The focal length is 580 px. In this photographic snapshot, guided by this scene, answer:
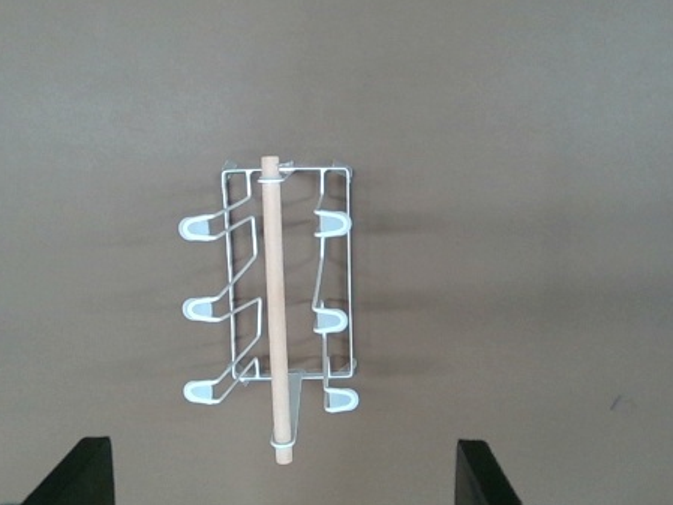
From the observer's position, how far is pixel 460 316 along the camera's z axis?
640 mm

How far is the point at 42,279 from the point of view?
62.8cm

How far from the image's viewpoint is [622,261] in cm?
63.2

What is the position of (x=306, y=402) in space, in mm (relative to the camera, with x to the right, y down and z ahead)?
(-34, 170, 656)

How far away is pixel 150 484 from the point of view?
2.202 ft

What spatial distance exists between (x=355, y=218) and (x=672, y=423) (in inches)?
16.96

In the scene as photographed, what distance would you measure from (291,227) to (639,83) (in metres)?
0.39

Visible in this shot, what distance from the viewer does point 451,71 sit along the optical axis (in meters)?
0.60

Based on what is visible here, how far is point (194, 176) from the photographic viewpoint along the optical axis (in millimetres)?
611

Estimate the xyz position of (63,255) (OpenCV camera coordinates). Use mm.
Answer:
(-298, 3, 624)

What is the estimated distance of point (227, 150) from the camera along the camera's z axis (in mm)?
607

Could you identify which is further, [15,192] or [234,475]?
[234,475]

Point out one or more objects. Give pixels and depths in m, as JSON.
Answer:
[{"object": "cup holder", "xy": [330, 321], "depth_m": 0.473}]

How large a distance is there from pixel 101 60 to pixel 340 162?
0.27m

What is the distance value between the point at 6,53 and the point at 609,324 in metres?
0.70

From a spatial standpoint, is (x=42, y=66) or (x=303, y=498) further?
(x=303, y=498)

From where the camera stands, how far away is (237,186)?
61.1 cm
